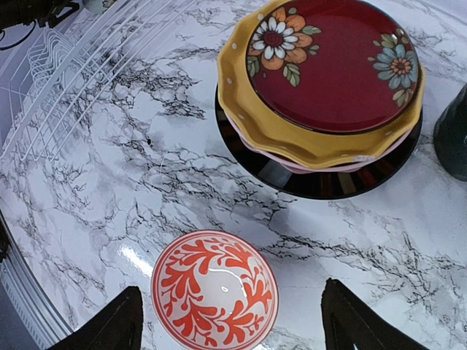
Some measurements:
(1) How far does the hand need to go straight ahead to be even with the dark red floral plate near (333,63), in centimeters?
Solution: ~16 cm
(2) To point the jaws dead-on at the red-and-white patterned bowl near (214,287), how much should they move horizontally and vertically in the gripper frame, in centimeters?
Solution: Left by 1 cm / down by 12 cm
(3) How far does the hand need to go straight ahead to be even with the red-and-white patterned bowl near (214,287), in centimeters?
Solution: ~10 cm
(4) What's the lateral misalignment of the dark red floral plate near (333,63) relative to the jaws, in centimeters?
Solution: Right by 9 cm
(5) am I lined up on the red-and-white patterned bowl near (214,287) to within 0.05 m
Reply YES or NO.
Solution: NO
